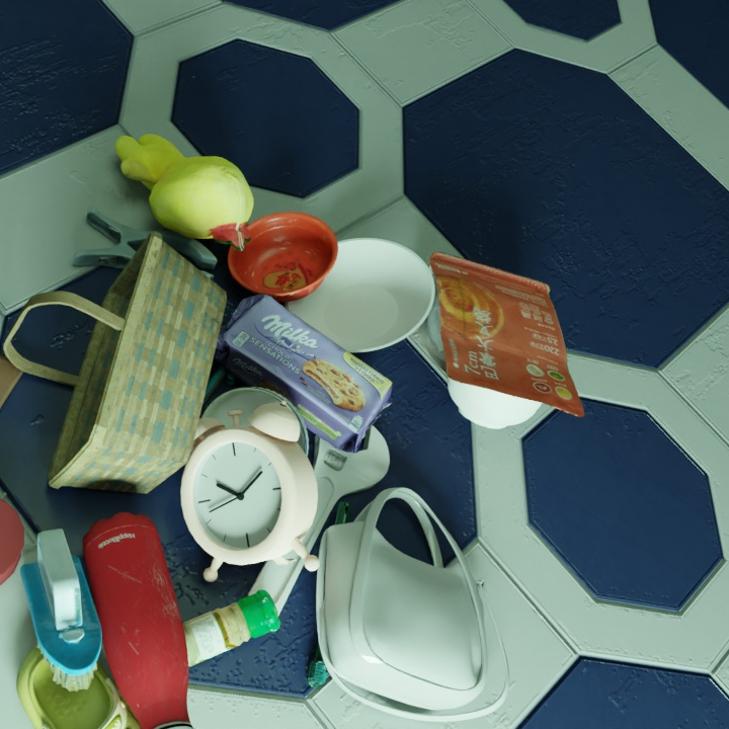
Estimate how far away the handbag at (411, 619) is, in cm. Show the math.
Opposite edges: (408, 488), (408, 719)
Real span across the line of sight ≈ 23.6 cm
Apparent span = 719 − 488 = 231 px
Focal length ≈ 930 px
Depth = focal length × real span / apparent span = 930 × 23.6 / 231 = 95.0 cm
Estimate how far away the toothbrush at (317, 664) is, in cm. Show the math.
Opposite edges: (341, 500), (316, 688)
Real span across the line of sight ≈ 19.1 cm
Apparent span = √((341 − 316)² + (688 − 500)²) = 190 px
Depth = focal length × real span / apparent span = 930 × 19.1 / 190 = 93.5 cm
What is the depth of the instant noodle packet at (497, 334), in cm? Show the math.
Opposite edges: (433, 254), (581, 416)
Real span across the line of sight ≈ 25.1 cm
Apparent span = √((581 − 433)² + (416 − 254)²) = 219 px
Depth = focal length × real span / apparent span = 930 × 25.1 / 219 = 106.6 cm
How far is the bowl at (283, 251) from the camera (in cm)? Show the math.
Opposite edges: (227, 257), (337, 257)
Real span across the line of sight ≈ 13.0 cm
Apparent span = 337 − 227 = 110 px
Depth = focal length × real span / apparent span = 930 × 13.0 / 110 = 109.9 cm
